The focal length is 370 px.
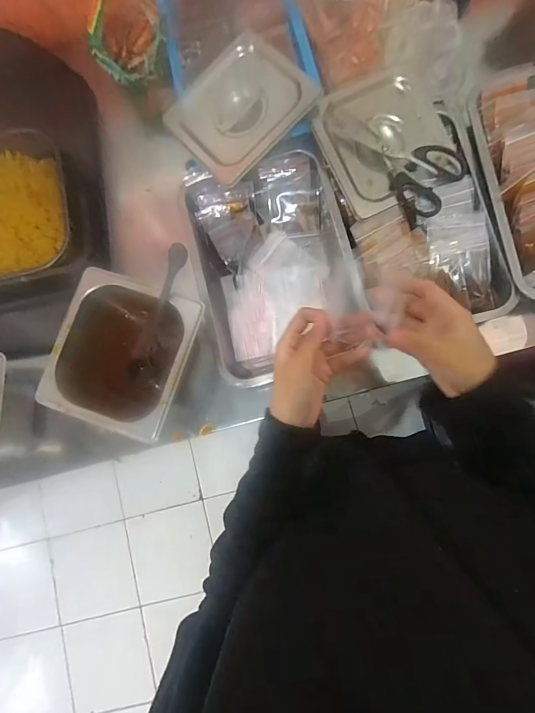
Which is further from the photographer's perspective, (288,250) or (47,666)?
(47,666)

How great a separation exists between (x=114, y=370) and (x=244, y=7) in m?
0.550

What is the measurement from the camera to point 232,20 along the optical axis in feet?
1.734

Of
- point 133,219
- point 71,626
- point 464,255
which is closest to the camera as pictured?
point 464,255

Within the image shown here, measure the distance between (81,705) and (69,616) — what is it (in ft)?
0.875

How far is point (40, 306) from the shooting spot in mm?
697

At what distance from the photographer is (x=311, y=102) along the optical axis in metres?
0.480

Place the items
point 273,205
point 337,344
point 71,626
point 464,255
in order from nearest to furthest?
1. point 337,344
2. point 464,255
3. point 273,205
4. point 71,626

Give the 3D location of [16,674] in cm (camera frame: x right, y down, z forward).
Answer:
(-88.5, 112.1, 129.5)

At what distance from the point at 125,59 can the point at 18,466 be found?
63.5 cm

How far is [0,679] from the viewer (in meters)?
1.296

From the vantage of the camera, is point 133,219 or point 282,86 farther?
point 133,219

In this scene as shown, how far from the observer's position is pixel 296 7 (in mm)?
518

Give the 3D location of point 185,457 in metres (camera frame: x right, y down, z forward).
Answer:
(-0.300, 0.368, 1.336)

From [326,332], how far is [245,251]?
248mm

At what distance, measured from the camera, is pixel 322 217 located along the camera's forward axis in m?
0.515

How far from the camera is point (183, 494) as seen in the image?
4.356 ft

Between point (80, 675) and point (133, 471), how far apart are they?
708 millimetres

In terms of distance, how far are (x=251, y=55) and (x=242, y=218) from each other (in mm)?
205

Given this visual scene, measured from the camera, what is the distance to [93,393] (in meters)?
0.493

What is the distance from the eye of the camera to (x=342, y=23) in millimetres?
525

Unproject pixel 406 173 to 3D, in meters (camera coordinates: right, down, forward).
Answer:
(0.179, -0.236, 0.474)

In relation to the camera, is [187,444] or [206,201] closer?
[206,201]
